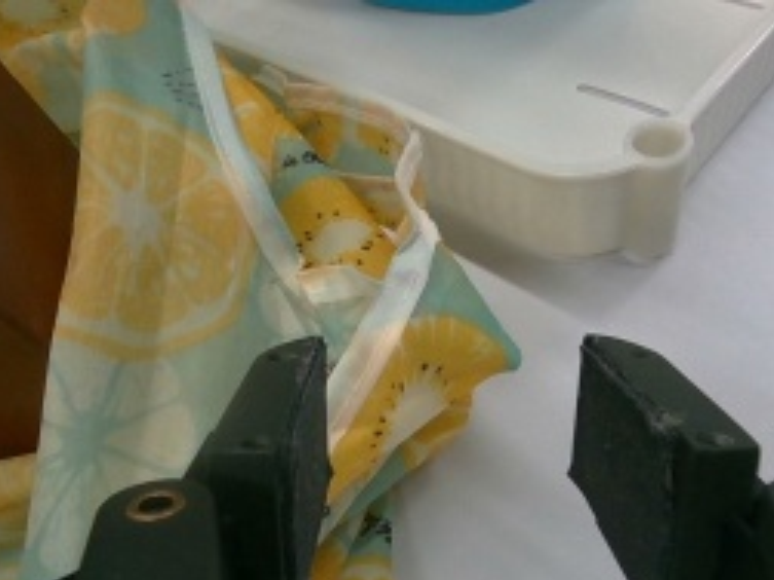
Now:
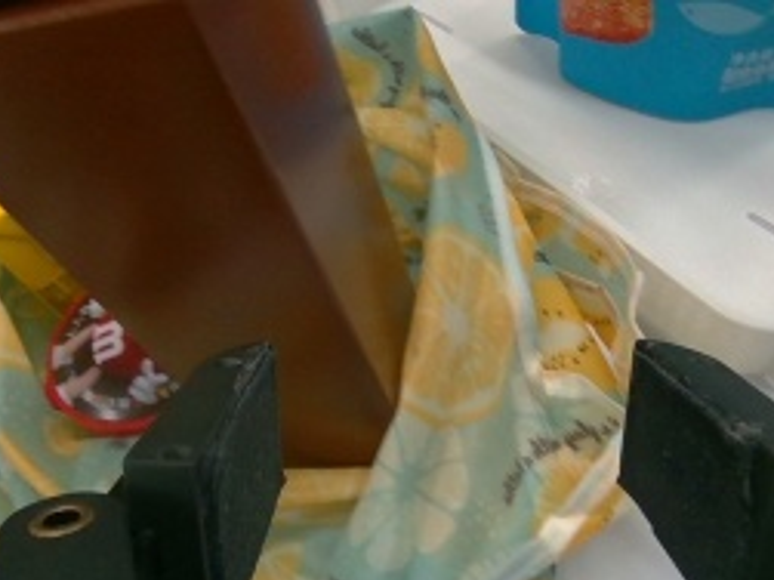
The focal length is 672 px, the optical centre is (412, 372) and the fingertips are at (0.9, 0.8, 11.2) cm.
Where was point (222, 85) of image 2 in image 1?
out of view
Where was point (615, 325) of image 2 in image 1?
[405, 212]
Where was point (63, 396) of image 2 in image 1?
out of view
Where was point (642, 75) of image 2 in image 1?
out of view
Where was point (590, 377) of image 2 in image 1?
[360, 266]
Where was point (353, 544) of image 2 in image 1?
[28, 546]
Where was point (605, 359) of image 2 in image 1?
[393, 249]
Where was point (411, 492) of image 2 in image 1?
[96, 452]
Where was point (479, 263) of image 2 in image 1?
[171, 142]
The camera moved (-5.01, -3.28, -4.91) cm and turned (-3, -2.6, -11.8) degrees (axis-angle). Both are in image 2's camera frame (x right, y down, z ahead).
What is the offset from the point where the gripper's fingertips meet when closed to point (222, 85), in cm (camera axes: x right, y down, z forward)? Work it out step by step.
Match in image 1: out of view, so can't triangulate
Depth by eye ~ 8.9 cm
Right of the camera = (x - centre x) * depth / focal length = (222 - 412) * 8.9 / 672 = -2.5 cm
Down from the camera = (y - centre y) * depth / focal length = (85 - 372) * 8.9 / 672 = -3.8 cm
Offset = (right, down, depth) - fingertips = (-2.5, -3.8, 8.9) - (0.9, 0.8, 11.2) = (-3.4, -4.6, -2.3) cm
Between the fingers? no
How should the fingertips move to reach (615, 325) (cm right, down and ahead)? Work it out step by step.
Match in image 1: (405, 212)
Lens distortion: small
Corrected for the turn = (405, 212) rotated by (3, 2.6, 11.8) degrees = (472, 179)
Disparity in y = 179 - 325 = -146 px
Pixels from centre = 179 - 372 = -193 px
Depth = (focal length * move down - pixels from centre * move ahead) / disparity = (672 * (-3.28) - (-193) * (-4.91)) / (-146) = (-2204.16 - 947.63) / (-146) = -3151.79 / (-146) = 21.6 cm
Right of the camera = (x - centre x) * depth / focal length = (615 - 412) * 21.6 / 672 = 6.5 cm
Down from the camera = (y - centre y) * depth / focal length = (325 - 372) * 21.6 / 672 = -1.5 cm
Offset = (right, down, depth) - fingertips = (6.5, -1.5, 21.6) - (0.9, 0.8, 11.2) = (5.6, -2.3, 10.4) cm
Between the fingers? no
